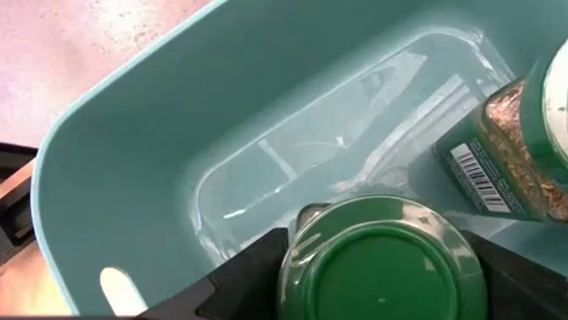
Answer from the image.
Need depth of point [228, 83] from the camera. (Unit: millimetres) roughly 160 millimetres
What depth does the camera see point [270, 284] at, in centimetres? roughly 8 centimetres
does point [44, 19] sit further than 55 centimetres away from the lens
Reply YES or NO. YES
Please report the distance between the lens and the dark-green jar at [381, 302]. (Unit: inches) roughly 3 inches
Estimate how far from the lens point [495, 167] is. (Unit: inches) roughly 5 inches
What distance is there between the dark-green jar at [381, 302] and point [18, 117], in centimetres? roughly 149 centimetres
